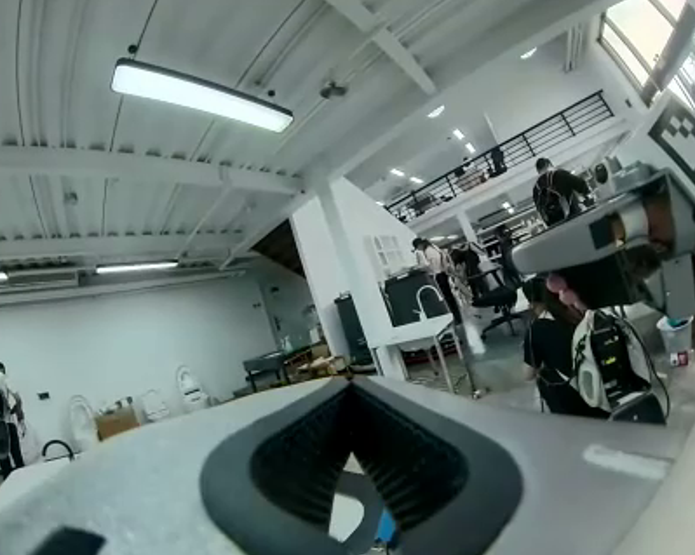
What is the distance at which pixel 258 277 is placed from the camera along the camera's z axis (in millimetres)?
5767

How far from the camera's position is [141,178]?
1.897m

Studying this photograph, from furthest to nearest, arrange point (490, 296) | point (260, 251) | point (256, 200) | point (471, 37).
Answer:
point (260, 251), point (256, 200), point (490, 296), point (471, 37)

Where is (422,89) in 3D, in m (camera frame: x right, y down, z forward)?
(0.736, -1.809, 2.121)

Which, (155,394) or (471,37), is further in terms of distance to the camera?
(155,394)

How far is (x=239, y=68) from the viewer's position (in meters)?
1.460

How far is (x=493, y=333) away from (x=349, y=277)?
191.5 centimetres

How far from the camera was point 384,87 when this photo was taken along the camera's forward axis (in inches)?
84.44

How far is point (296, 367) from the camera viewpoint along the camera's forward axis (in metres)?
3.359

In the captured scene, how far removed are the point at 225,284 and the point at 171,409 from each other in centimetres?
270.3

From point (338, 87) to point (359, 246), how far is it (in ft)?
5.918

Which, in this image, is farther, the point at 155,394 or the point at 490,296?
the point at 155,394

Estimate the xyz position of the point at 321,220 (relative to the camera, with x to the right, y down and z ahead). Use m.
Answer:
(-0.424, -0.932, 4.171)

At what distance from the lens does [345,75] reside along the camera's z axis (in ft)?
6.065

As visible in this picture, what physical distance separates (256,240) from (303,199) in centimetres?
139.9

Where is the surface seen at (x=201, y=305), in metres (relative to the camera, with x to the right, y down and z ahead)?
(-2.984, 0.614, 4.987)

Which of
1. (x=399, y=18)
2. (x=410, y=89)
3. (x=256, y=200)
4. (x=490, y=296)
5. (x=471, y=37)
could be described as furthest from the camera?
(x=256, y=200)

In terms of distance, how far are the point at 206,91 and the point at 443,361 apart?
8.511 feet

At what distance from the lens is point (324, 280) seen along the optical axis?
151.76 inches

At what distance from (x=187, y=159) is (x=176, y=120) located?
545mm

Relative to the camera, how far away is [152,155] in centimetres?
193.8

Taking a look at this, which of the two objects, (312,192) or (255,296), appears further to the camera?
(255,296)

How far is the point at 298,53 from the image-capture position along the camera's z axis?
1.498 meters
